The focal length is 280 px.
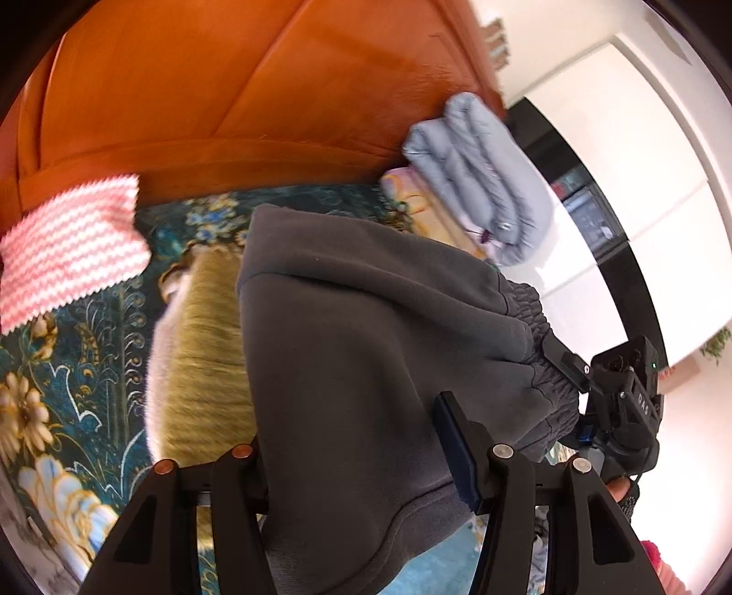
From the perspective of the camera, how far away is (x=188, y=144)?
0.880 ft

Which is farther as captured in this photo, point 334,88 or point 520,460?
point 334,88

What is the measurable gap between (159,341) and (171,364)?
41 mm

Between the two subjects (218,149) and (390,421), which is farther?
(218,149)

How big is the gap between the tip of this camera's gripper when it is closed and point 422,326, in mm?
42

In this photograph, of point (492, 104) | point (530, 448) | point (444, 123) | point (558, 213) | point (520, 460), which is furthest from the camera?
point (558, 213)

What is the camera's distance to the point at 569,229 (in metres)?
1.283

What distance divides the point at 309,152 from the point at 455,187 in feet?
1.269

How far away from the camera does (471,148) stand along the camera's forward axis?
0.570 meters

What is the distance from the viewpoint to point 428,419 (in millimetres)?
110

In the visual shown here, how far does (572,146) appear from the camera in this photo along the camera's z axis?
114.9 centimetres

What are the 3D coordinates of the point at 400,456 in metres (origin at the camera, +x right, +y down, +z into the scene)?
(0.013, 0.054, 0.103)

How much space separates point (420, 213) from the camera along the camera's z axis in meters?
0.784

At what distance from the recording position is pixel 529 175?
1.932 feet

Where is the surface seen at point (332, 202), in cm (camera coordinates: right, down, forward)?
(-8.7, -28.1, 62.6)

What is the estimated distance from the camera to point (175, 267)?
0.992ft

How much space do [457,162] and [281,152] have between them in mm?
433

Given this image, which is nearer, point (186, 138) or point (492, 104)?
point (186, 138)

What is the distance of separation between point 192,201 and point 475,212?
63.9cm

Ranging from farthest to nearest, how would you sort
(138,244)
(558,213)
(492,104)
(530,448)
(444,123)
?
(558,213) → (492,104) → (444,123) → (138,244) → (530,448)

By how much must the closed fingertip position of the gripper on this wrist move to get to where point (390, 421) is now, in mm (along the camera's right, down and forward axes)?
(8, 4, -26)

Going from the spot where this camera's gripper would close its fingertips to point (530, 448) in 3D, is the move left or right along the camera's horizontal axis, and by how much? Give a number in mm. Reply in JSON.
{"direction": "right", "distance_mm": 113}

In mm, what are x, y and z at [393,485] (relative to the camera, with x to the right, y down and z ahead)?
(10, 66, 100)

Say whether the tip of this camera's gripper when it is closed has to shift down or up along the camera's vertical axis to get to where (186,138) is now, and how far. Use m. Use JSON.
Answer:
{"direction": "up", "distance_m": 0.276}

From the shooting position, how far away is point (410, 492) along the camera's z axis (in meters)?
0.104

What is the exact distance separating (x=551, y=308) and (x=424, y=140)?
1407 mm

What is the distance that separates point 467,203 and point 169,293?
26.73 inches
